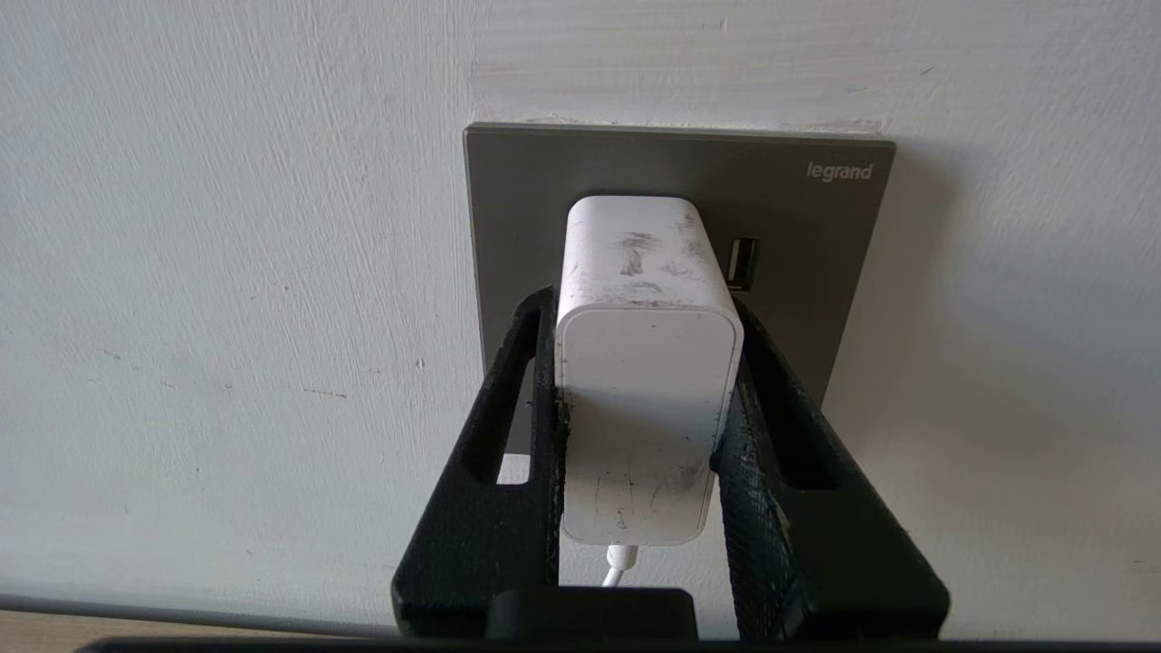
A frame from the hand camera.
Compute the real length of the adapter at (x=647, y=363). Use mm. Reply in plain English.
A ruler laid along the adapter at (x=647, y=363) would read about 71 mm.

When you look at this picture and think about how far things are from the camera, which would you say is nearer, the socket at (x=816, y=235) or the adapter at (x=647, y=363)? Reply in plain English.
Depth-wise, of the socket at (x=816, y=235) and the adapter at (x=647, y=363), the nearer is the adapter.

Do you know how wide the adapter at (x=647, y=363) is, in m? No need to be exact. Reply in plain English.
Width-wise, the adapter at (x=647, y=363) comes in at 0.03 m.

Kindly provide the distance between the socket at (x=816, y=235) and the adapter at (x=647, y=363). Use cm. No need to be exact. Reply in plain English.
The straight-line distance between the socket at (x=816, y=235) and the adapter at (x=647, y=363) is 6 cm.

